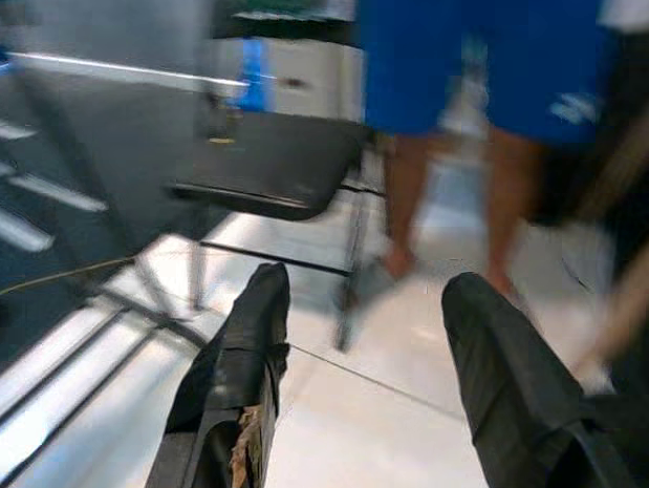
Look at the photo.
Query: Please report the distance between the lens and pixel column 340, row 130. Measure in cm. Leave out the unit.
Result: 94.5
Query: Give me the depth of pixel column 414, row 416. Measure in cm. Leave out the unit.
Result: 86.9
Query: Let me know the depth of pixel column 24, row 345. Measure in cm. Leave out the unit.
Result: 99.7
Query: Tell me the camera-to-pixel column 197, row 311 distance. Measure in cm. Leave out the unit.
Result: 106.8
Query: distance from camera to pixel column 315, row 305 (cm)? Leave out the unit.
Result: 107.3
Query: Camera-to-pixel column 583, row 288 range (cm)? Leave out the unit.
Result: 104.7
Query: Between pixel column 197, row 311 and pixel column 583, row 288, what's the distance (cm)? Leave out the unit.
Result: 95.7
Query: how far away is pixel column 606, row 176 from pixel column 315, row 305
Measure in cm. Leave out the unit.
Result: 77.5
